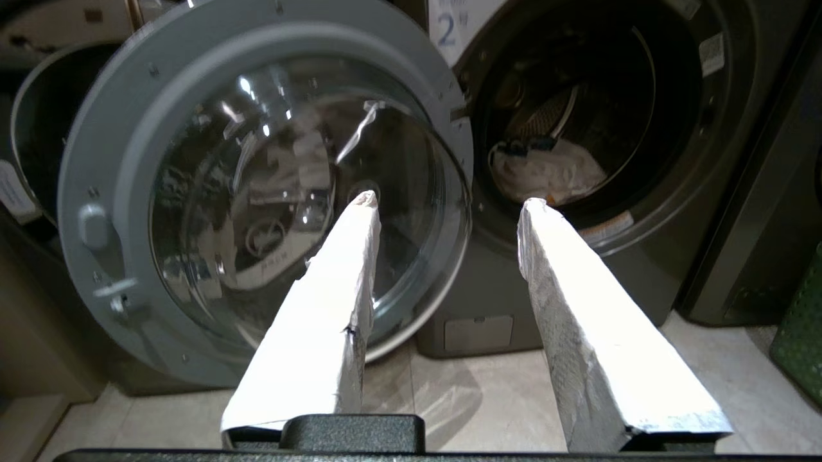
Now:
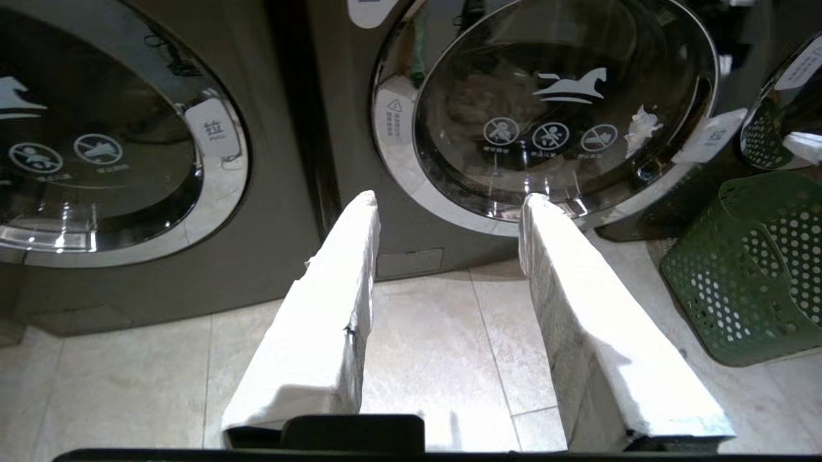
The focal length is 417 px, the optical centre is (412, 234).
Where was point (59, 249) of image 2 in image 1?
hidden
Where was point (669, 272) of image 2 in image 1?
[784, 356]
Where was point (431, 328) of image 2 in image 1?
[503, 409]
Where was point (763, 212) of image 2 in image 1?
out of view
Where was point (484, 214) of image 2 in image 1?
hidden
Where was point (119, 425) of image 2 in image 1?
out of view
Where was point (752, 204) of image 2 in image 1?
out of view
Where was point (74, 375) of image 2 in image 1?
[135, 434]
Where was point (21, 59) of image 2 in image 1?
hidden
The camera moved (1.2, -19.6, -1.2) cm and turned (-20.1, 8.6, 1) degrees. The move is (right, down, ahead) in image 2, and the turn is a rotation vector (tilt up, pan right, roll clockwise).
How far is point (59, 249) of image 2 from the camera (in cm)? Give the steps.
Match in image 1: hidden, so can't triangulate
Depth by eye ~ 67.5 cm
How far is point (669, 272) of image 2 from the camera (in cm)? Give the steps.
Match in image 1: (784, 356)
Lens distortion: small
Corrected for the turn = (784, 356) rotated by (20.1, -8.6, -1) degrees = (675, 196)
Disparity in y = 196 - 272 = -76 px
Pixels from centre = 196 - 234 = -38 px
Depth = (focal length * move down - pixels from centre * move ahead) / disparity = (417 * (-19.6) - (-38) * (-1.2)) / (-76) = (-8173.2 - 45.6) / (-76) = -8218.8 / (-76) = 108.1 cm
